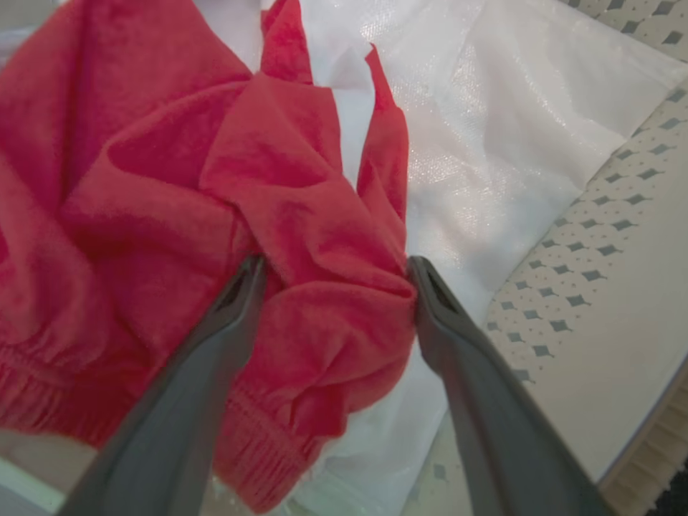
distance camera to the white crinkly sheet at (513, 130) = 15.6 centimeters.
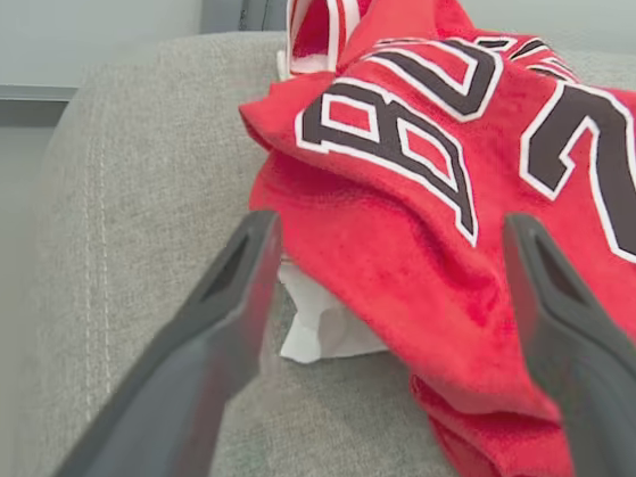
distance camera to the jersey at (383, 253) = 13.0 centimeters.
